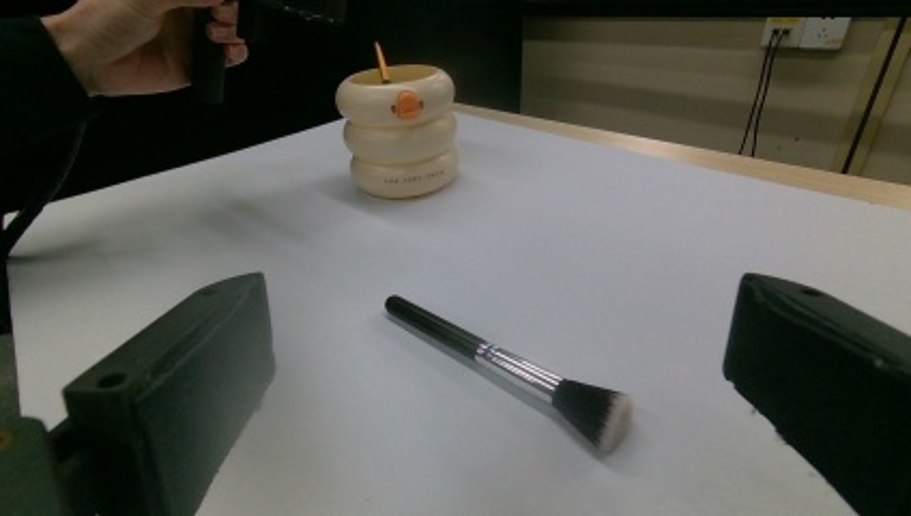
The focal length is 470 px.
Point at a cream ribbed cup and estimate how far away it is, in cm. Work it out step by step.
Pixel: (400, 125)
Opposite edges: (344, 135), (456, 128)
Size in pixels = √((456 − 344)² + (135 − 128)²) = 112 px
Real size ≈ 9.6 cm
Depth = focal length × real size / size in pixels = 470 × 9.6 / 112 = 40.3 cm
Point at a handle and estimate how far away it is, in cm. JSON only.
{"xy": [456, 338], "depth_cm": 24.3}
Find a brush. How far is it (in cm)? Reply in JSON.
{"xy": [596, 407], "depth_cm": 18.9}
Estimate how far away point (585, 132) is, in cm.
58.4
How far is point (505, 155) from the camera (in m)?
0.48
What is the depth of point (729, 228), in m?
0.33
